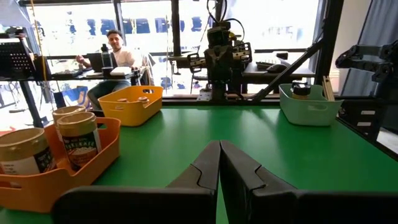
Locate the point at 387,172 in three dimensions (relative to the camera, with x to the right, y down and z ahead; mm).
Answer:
(347, 107, 370)

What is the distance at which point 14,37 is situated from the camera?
1.912m

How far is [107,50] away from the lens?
2089mm

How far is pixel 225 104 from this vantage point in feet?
2.452

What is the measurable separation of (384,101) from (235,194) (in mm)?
883

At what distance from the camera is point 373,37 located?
1.779 meters

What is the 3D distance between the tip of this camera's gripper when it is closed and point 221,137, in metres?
0.409

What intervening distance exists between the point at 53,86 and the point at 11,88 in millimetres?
936

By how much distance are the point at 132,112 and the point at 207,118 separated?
226mm

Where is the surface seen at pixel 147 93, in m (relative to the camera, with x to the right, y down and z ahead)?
(-0.199, -0.078, 0.755)

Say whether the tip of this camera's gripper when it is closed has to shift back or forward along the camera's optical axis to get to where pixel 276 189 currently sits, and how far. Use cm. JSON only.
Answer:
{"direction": "back", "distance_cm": 5.2}

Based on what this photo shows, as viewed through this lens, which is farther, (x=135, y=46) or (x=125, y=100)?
(x=135, y=46)

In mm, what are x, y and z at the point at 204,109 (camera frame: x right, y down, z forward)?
(14, -16, 710)

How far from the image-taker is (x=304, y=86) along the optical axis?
24.25 inches

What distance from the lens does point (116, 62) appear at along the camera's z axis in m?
2.148

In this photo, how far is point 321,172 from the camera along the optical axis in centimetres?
37.2

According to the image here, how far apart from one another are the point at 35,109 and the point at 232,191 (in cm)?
335.7

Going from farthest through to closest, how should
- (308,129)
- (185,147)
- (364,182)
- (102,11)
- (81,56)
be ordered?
(102,11)
(81,56)
(308,129)
(185,147)
(364,182)

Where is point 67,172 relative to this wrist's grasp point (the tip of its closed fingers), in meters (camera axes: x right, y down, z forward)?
(-0.205, 0.066, 0.181)

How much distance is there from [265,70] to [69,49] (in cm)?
280.1

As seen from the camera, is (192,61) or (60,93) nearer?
(192,61)

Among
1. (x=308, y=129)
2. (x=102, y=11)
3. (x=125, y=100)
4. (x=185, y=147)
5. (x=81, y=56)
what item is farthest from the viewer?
(x=102, y=11)

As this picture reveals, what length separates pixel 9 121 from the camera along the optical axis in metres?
2.861

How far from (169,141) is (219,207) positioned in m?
0.235

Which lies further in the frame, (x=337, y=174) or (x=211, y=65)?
(x=211, y=65)

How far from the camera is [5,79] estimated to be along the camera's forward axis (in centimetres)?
201.6

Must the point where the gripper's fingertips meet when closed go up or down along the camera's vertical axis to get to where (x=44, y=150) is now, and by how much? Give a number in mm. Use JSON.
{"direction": "down", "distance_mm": 35}
